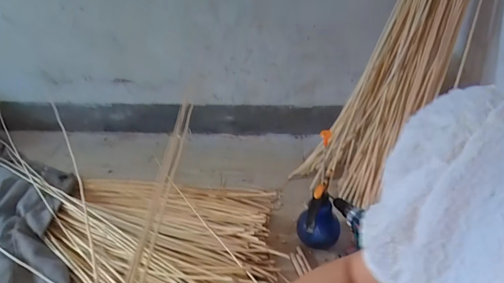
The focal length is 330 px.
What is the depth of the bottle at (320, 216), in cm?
105.9
